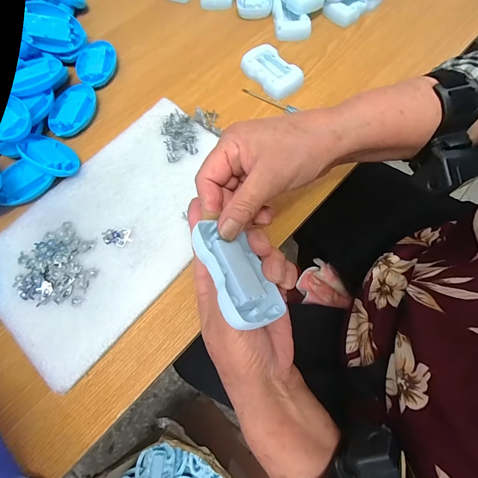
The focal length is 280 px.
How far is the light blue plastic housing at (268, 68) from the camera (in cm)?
38.6
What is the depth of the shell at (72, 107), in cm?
37.3
